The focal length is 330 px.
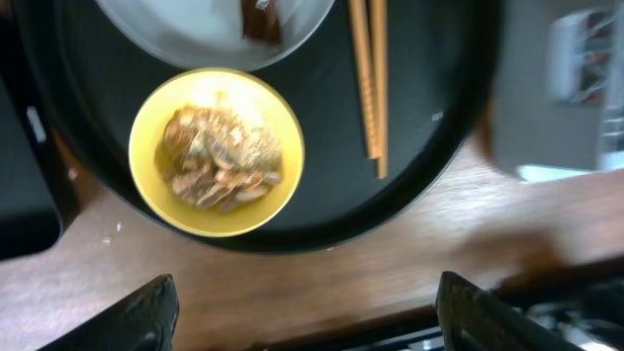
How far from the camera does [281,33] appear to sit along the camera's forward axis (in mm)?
259

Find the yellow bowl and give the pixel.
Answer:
(216, 152)

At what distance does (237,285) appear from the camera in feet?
1.042

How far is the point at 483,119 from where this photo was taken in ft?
1.038

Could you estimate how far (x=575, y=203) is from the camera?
1.170 ft

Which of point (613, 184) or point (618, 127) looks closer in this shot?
point (618, 127)

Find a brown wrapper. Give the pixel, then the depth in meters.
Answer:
(260, 13), 0.237 meters

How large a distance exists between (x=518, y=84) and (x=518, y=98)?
1.2 cm

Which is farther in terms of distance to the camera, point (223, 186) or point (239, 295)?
point (239, 295)

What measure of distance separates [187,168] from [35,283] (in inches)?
7.17

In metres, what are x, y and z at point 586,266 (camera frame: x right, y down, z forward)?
(0.319, 0.106, 0.379)

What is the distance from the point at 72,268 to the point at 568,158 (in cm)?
42.1

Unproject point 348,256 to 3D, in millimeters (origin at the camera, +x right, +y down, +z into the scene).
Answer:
(36, 81, 329)

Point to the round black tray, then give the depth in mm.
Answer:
[431, 164], 305 mm

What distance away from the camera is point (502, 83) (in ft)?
0.976

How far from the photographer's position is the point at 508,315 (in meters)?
0.067

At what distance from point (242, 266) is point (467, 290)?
0.263 metres

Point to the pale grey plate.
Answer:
[189, 23]

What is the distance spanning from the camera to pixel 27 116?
0.231 meters

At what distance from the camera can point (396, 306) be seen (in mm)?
352
